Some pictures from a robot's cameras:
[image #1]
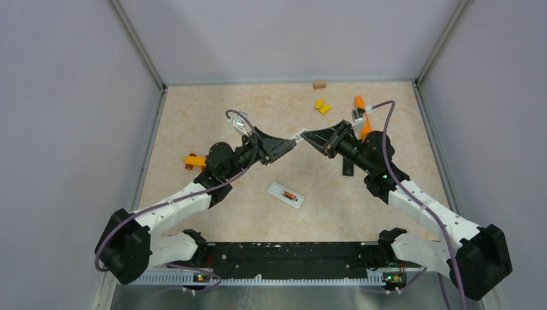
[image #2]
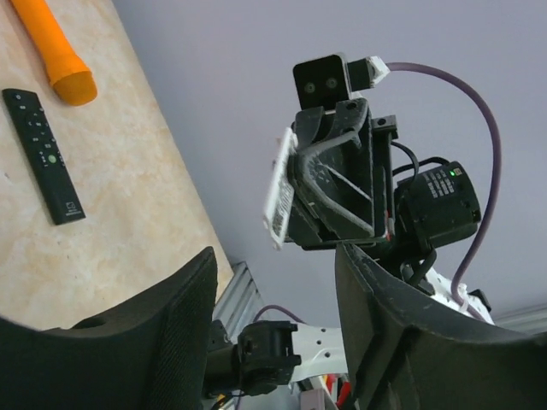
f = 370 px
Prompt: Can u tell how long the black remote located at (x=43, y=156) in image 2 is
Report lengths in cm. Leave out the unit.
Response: 15.0

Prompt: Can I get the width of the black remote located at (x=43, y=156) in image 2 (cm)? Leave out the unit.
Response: 3.5

